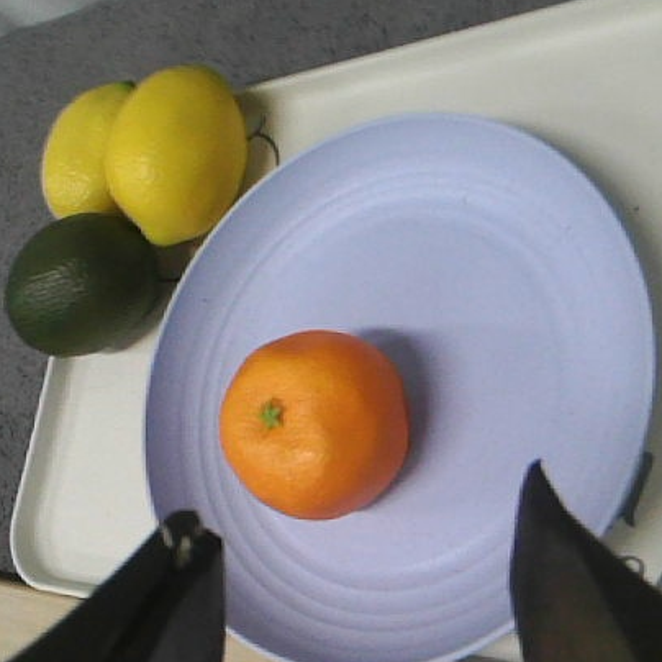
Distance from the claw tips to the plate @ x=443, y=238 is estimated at 246mm.
